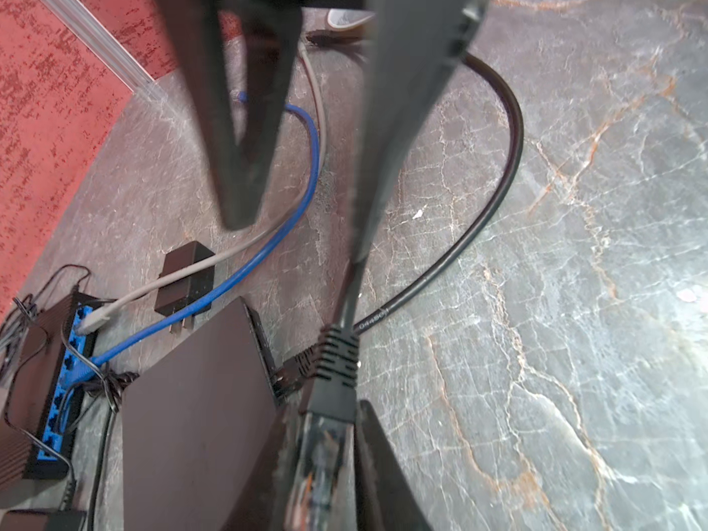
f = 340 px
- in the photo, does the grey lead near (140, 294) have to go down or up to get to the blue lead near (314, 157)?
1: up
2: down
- 1
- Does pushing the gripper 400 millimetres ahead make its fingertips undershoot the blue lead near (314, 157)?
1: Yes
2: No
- 2
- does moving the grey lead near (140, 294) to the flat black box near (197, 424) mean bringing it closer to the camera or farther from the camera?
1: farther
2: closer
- 2
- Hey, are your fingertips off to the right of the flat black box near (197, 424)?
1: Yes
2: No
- 1
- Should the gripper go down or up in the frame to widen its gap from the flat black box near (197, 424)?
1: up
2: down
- 1
